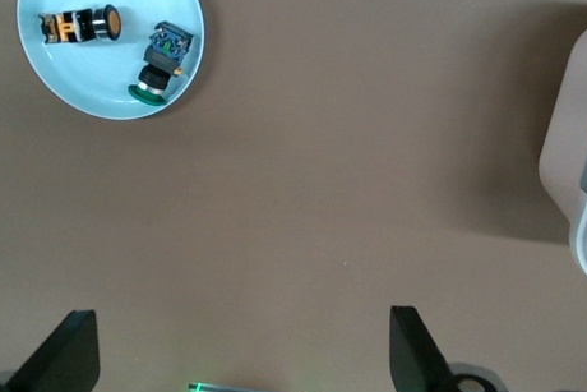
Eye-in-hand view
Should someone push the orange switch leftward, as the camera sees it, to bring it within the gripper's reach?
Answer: No
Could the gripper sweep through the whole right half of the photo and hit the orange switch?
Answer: No
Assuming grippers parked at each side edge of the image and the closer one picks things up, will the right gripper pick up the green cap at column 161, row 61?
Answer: No
